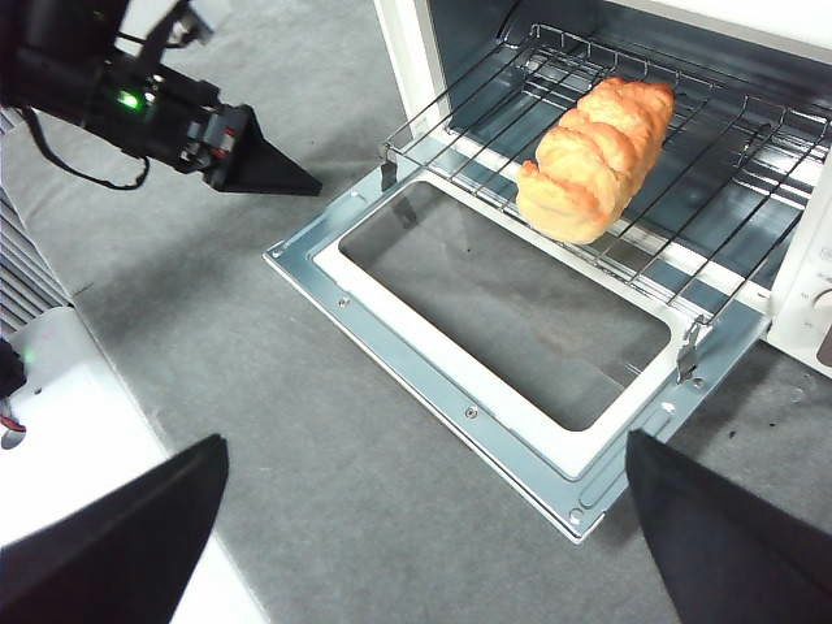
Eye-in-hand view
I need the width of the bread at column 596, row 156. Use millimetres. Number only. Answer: 58
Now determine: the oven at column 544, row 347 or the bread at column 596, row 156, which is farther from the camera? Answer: oven
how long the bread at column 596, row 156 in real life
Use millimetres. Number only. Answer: 106
